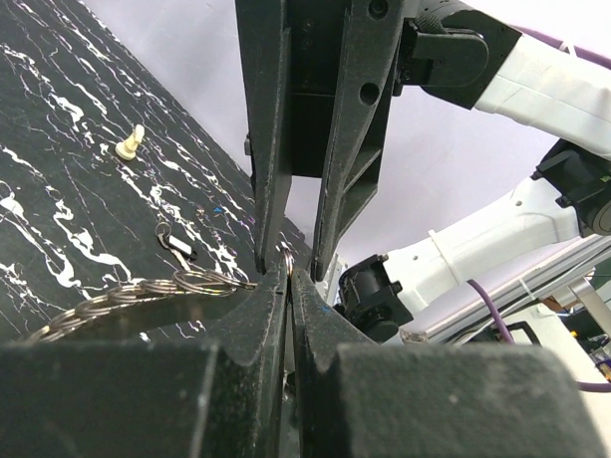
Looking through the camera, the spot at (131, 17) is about 0.685 m away.
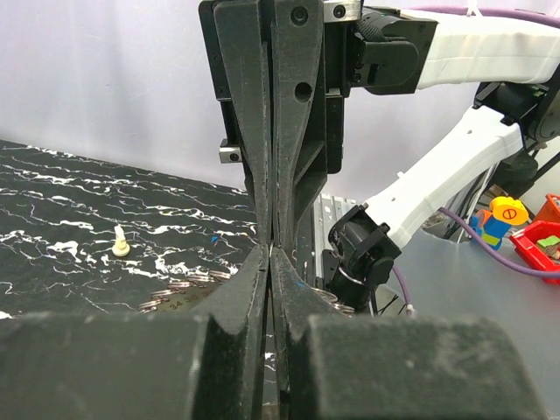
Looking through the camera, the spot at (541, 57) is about 0.338 m away.
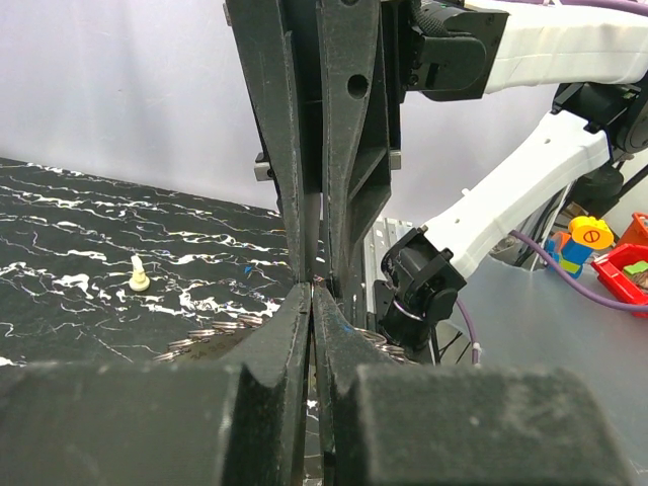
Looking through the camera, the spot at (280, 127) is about 0.159 m away.
